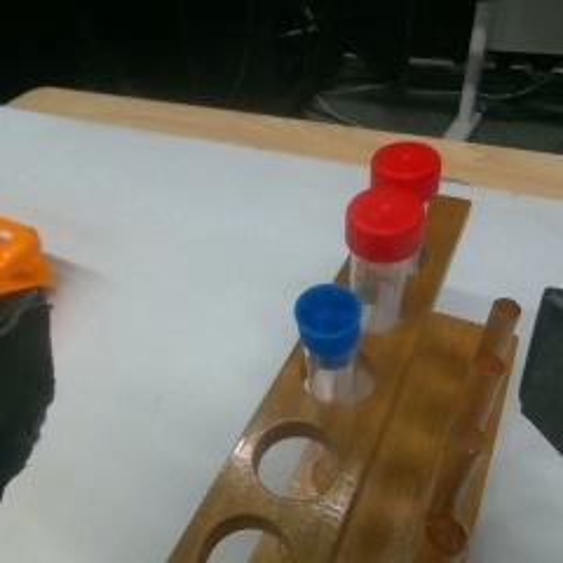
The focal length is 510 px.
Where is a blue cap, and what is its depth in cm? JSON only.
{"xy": [329, 306], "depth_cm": 12.6}
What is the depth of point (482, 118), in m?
1.641
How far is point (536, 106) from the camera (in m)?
1.651
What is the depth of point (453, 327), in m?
0.247
